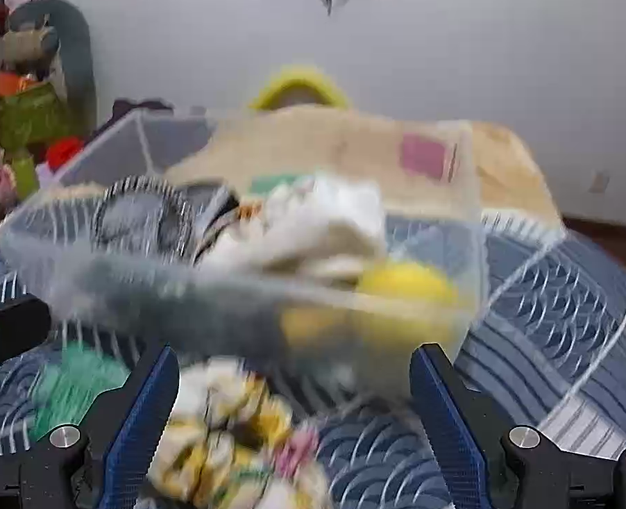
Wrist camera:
Question: Tell me: the spot at pixel (323, 251) or the spot at pixel (112, 76), which is nearer the camera?
Answer: the spot at pixel (323, 251)

Question: How far back from the spot at pixel (612, 70) is the spot at pixel (607, 225) along the optical axis? A rough figure will do.
Answer: 0.4 metres

Question: The spot at pixel (407, 437) — depth? A rough figure will do.
Answer: 0.2 metres

Question: What depth does the camera see the spot at pixel (400, 444) at? A rough figure will do.
Answer: 0.2 metres

Question: the depth at the spot at pixel (333, 28)? A rough figure will do.
Answer: 1.4 metres

